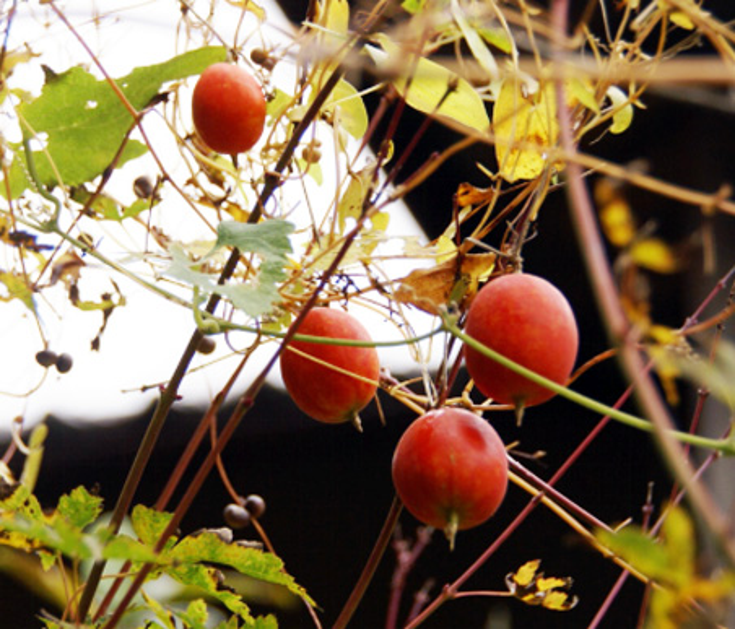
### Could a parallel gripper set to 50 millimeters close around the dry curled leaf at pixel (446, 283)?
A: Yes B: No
A: Yes

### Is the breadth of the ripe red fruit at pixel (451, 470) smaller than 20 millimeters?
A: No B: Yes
A: No

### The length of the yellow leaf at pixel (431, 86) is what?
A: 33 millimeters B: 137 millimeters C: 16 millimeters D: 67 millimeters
D: 67 millimeters

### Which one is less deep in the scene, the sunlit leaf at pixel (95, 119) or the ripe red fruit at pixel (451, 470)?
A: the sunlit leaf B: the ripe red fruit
B: the ripe red fruit

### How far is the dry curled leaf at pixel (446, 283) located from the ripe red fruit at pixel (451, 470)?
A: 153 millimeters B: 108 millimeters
B: 108 millimeters

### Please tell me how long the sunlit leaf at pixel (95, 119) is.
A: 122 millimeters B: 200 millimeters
A: 122 millimeters

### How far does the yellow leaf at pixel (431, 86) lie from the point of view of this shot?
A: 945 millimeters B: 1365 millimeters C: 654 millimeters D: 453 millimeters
C: 654 millimeters

